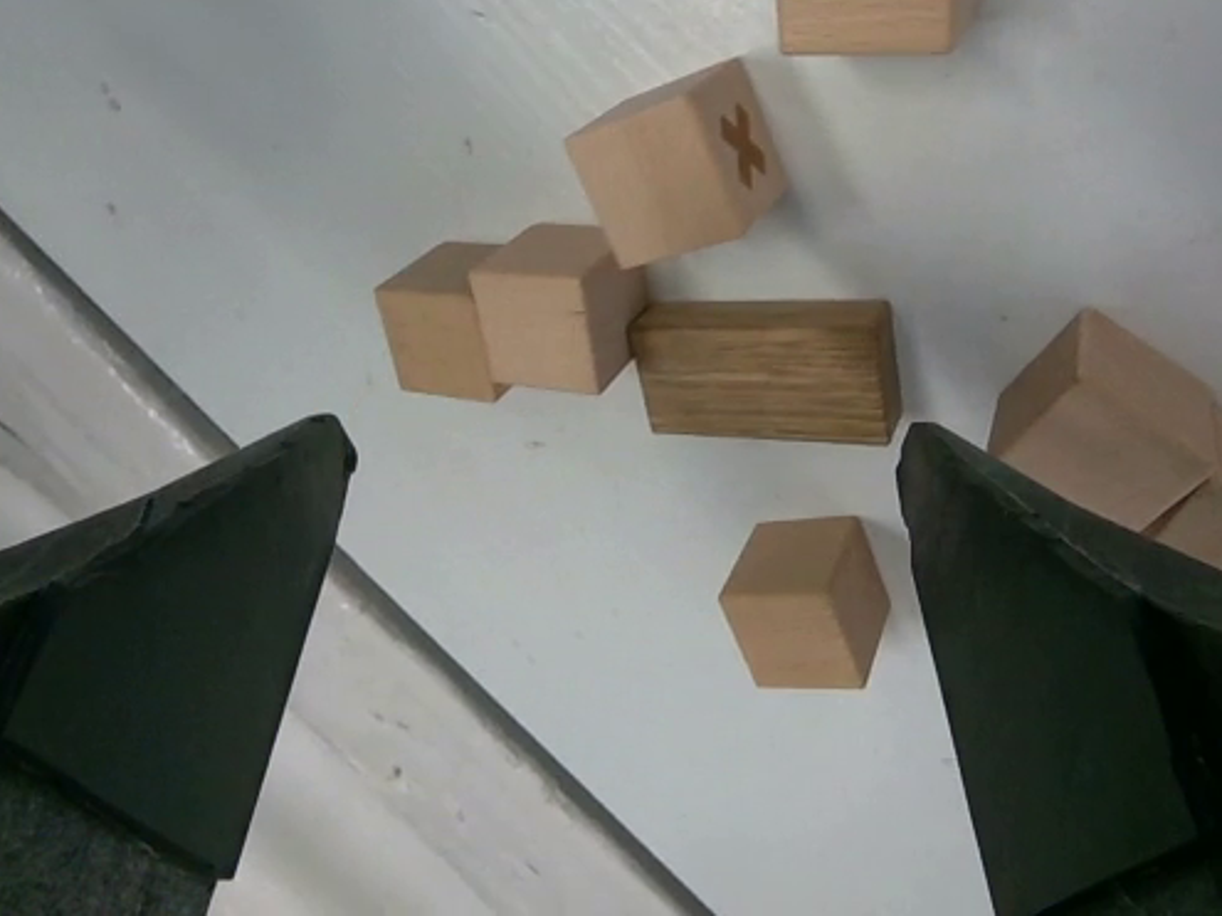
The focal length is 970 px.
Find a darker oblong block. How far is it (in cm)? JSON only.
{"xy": [766, 371], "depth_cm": 21.9}
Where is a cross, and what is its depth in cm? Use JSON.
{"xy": [680, 164], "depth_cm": 18.7}
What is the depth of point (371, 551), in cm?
33.9
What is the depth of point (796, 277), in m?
0.221
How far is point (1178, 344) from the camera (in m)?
0.193
